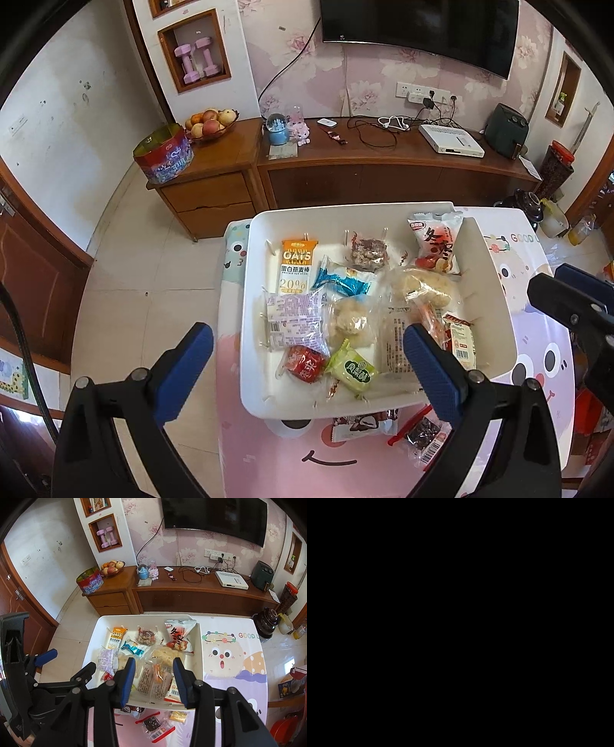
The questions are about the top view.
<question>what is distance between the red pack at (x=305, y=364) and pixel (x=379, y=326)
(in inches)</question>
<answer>3.9 inches</answer>
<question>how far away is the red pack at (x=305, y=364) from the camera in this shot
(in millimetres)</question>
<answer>254 millimetres</answer>
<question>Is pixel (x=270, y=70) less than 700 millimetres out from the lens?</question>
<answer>no</answer>
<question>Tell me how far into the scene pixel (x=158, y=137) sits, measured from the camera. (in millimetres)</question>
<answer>801 millimetres</answer>
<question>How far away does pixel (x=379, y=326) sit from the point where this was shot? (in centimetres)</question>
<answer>26.8 centimetres</answer>
